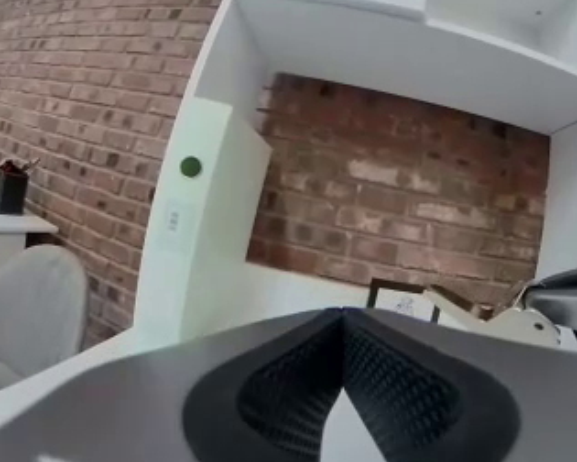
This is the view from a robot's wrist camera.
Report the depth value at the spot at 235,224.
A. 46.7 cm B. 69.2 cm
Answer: A
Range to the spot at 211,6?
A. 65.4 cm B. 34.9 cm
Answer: A
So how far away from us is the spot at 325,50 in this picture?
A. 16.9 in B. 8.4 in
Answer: A
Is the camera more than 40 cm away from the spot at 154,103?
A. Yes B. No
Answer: A
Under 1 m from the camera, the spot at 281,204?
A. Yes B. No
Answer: A
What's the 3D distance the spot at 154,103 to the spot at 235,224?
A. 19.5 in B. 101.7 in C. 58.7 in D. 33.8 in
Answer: A
